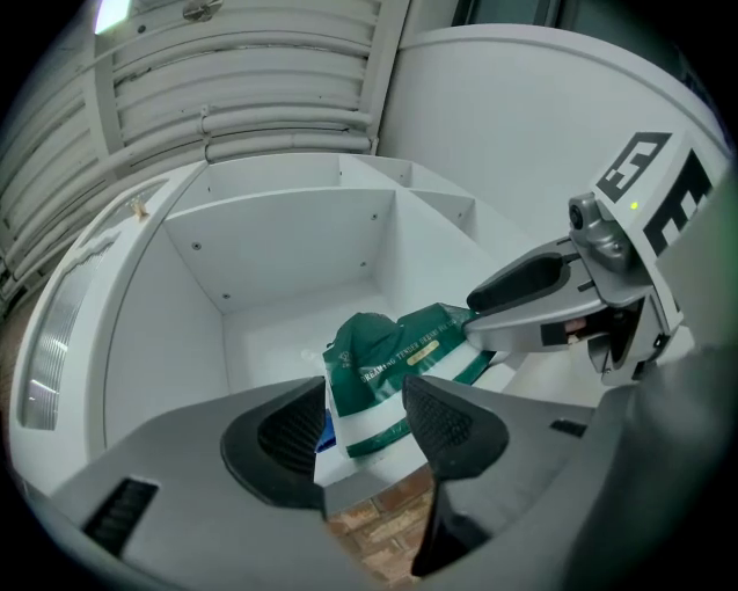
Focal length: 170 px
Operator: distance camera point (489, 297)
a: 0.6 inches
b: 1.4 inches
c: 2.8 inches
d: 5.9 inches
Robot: d
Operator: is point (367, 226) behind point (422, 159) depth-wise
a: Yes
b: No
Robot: b
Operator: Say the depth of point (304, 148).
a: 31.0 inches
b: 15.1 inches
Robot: a
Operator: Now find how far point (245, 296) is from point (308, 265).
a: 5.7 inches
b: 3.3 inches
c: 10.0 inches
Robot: a
